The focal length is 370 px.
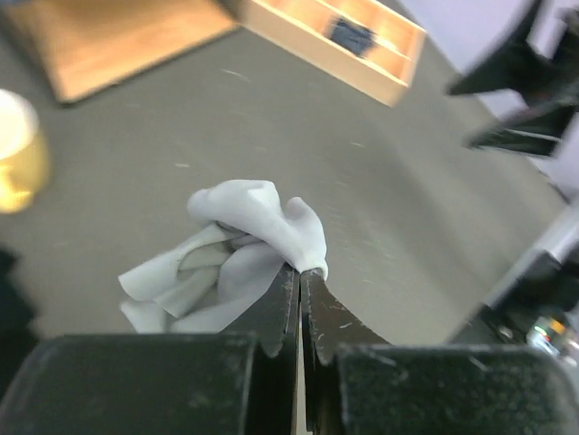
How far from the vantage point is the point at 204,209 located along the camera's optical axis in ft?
0.499

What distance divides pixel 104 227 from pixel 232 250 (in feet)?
1.117

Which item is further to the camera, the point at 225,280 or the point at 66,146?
the point at 66,146

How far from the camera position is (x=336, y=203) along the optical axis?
545 millimetres

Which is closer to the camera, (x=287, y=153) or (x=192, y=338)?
(x=192, y=338)

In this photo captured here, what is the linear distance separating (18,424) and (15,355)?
1.388ft

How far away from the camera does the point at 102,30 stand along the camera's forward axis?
1.701 feet

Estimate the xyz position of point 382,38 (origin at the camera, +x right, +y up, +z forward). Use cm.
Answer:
(17.6, 33.8, 70.3)

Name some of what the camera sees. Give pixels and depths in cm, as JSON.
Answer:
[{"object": "underwear", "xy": [243, 209], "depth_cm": 14.1}]

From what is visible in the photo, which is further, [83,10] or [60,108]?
[83,10]

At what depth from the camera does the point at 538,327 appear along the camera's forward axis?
1.830ft

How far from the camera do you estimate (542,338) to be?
0.555 meters

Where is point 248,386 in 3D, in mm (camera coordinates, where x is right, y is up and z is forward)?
(-4, -17, 38)

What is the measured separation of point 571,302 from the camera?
0.485 m

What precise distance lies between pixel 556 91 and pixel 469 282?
32.8cm

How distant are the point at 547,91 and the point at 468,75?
3.20 inches

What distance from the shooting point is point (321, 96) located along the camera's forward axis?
612 mm

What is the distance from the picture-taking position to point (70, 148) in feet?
1.506
